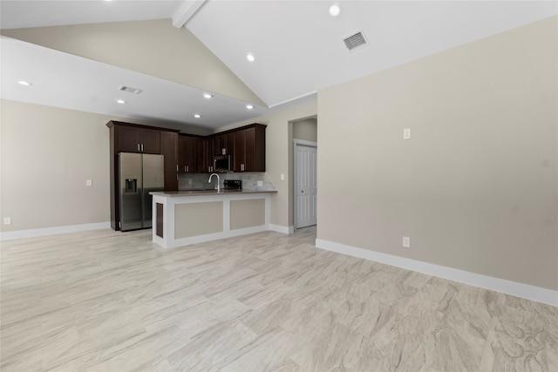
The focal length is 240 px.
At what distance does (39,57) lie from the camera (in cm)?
297

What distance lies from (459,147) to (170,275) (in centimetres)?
360

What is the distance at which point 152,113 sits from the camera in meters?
5.39

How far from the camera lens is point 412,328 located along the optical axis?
1834 millimetres

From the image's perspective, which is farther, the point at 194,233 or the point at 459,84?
the point at 194,233

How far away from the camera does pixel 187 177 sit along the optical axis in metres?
6.89

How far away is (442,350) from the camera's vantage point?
1604mm

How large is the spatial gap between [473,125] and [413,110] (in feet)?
2.13

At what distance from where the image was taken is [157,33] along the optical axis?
11.5ft

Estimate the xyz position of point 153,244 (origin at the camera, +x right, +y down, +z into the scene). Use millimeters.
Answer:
(-2183, 1012, 4164)

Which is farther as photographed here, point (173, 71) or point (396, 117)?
point (173, 71)

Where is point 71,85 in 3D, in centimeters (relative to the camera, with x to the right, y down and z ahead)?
(-333, -161, 387)

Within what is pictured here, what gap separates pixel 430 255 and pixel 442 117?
1.64m

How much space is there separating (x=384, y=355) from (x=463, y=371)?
43cm

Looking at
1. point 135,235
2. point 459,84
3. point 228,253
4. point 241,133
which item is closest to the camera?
point 459,84

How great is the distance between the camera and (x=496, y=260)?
246 centimetres

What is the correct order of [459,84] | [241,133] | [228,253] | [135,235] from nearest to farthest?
1. [459,84]
2. [228,253]
3. [135,235]
4. [241,133]

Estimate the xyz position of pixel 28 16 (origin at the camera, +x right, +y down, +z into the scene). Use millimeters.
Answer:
(-2638, -1780, 2529)

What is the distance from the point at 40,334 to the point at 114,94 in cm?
381

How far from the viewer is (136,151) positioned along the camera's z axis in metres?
5.40

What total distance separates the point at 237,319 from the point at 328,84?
3.42m

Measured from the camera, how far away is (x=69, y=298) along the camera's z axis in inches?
90.4
